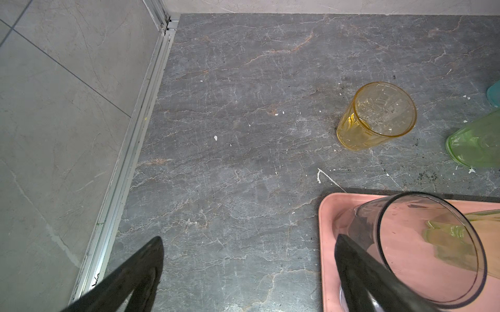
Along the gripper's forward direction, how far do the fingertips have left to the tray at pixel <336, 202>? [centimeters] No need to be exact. 16
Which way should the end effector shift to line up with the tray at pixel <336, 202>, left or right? right
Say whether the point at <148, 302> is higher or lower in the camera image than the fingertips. lower
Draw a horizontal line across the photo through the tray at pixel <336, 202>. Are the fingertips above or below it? below
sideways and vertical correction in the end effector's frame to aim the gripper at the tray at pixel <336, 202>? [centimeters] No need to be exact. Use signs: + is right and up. (15, -12)
